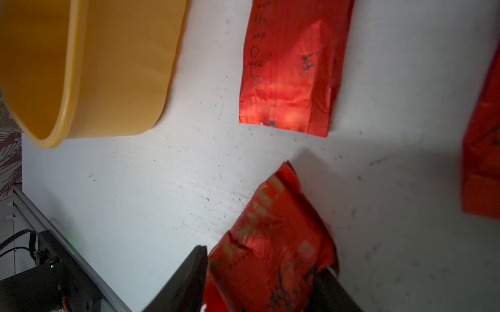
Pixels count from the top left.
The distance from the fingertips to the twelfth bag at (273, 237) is 1 in.
